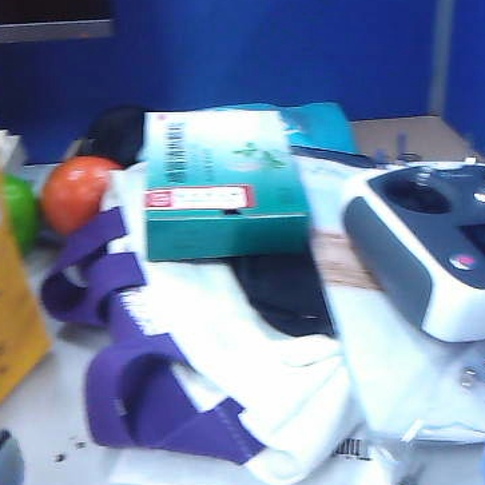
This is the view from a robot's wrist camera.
The true width of the green box seen at x=223, y=190 is 103mm.
